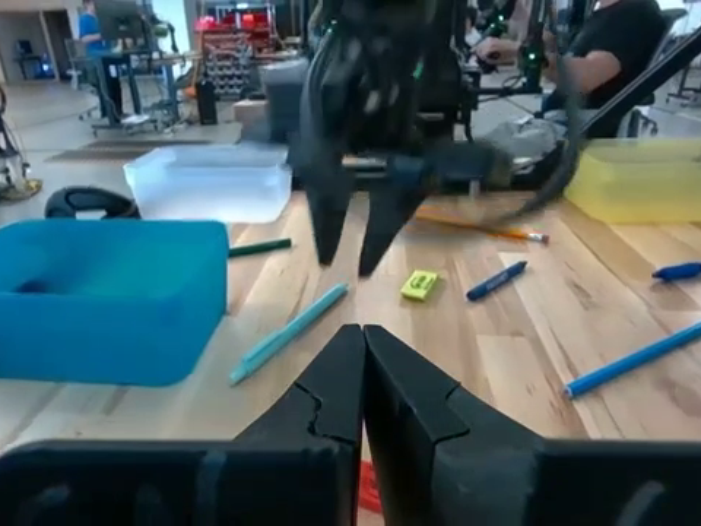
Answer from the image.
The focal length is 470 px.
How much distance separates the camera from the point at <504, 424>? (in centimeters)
6.3
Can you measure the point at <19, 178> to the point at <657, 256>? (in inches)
162.4
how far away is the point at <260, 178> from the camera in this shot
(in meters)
0.533
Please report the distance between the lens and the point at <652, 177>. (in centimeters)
50.8
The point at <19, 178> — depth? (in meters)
3.427
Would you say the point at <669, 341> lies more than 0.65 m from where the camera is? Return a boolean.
false
